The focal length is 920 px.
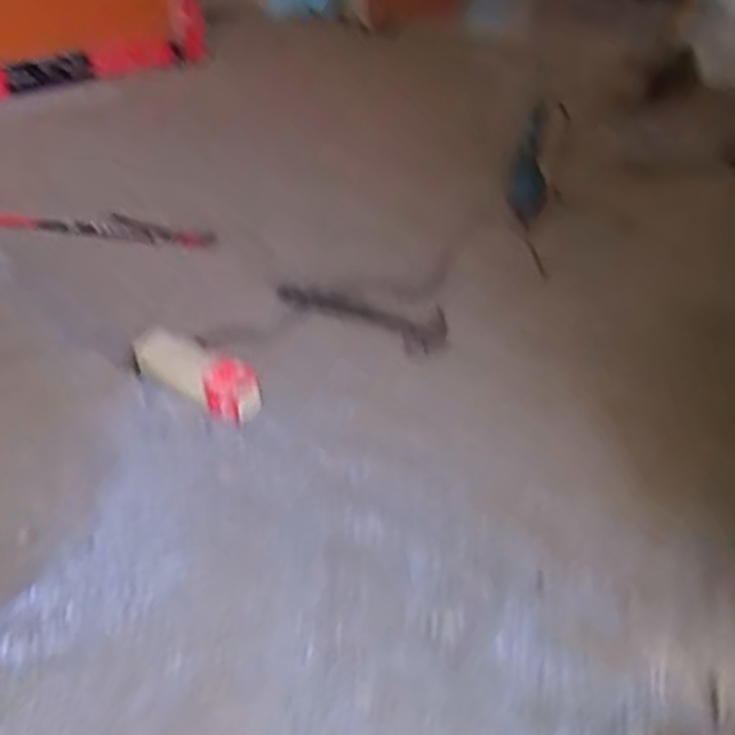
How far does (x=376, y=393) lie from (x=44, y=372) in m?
0.357

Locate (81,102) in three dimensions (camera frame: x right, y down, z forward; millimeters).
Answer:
(-602, -557, 1914)

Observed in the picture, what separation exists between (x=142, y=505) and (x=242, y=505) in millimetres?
95

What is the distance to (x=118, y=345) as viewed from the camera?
1.091m

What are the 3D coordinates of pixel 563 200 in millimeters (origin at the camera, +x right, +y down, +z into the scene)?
(346, -296, 1612)

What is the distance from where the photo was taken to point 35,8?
2052 mm

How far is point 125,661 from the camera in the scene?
2.419 ft

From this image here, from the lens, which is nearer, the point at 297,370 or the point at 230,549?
the point at 230,549

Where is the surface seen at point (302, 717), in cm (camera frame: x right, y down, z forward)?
(-4.8, 26.0, 70.2)

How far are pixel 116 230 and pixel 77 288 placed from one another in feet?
0.538

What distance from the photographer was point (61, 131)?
1767mm

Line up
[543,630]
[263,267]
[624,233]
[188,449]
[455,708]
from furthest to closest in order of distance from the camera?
[624,233] → [263,267] → [188,449] → [543,630] → [455,708]

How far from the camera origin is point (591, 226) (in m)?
1.493

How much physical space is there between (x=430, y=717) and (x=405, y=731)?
0.025 meters

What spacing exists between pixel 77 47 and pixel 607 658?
1810mm

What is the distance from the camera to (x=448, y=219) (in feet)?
5.402

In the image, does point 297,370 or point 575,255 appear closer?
point 297,370

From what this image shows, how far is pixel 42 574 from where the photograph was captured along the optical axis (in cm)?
80.0

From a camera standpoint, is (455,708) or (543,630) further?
(543,630)

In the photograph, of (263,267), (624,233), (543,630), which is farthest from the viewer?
(624,233)

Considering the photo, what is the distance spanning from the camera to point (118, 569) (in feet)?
2.684

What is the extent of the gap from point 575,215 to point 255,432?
30.63 inches

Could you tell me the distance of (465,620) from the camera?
824mm
